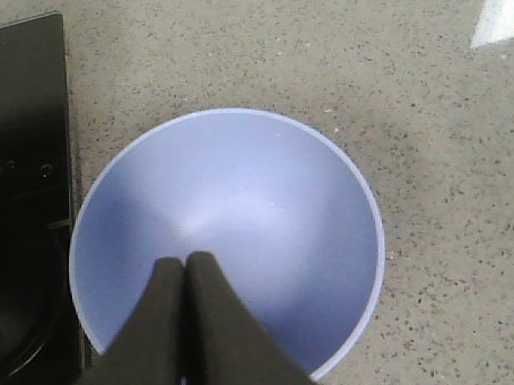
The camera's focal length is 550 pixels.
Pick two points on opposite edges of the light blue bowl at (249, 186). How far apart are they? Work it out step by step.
Physical span: about 15.0 cm
Edge pixels: (78, 218), (383, 256)
Apparent span = sqrt((383 - 78)^2 + (256 - 218)^2) = 307 px
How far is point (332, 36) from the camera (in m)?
0.41
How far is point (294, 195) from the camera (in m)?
0.32
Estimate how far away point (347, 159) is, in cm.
27.4
